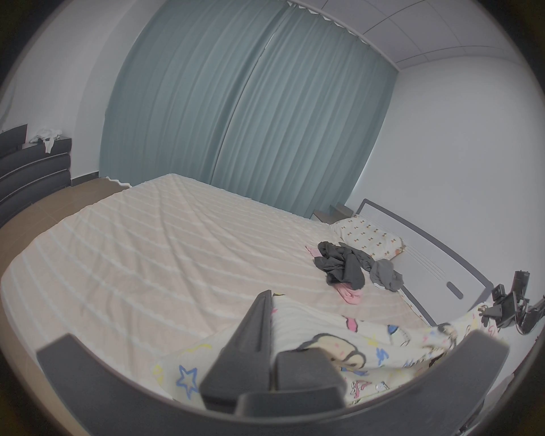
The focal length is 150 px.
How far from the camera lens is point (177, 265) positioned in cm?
40.3

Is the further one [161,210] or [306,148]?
[306,148]

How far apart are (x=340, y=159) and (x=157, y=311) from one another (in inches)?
79.40

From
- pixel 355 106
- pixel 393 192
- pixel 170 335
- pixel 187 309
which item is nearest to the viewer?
pixel 170 335

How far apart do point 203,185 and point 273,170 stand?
0.752 meters

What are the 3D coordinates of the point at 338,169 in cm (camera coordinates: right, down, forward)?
(83.8, -60.7, 169.7)

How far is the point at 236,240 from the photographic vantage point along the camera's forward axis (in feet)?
2.207

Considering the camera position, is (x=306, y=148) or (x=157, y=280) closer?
(x=157, y=280)

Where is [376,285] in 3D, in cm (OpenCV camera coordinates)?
(67.2, 43.3, 76.8)

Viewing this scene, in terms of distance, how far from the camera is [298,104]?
129.9 cm

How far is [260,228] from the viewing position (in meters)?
0.887

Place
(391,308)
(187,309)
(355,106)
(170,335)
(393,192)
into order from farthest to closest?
(355,106) > (393,192) > (391,308) > (187,309) > (170,335)

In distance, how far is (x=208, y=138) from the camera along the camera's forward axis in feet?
4.292

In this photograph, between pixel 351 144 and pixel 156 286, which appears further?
pixel 351 144

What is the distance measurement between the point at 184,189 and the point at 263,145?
91.5 cm

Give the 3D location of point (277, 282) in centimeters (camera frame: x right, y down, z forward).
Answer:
(2.0, 24.3, 52.8)

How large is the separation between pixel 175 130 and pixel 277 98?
43.14 inches

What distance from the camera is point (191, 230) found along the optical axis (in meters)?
0.597

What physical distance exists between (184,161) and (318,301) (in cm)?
166.8

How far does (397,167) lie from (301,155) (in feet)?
3.425

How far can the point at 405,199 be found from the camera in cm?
104.8

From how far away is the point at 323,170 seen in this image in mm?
1623

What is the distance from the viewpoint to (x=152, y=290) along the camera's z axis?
29.8 centimetres
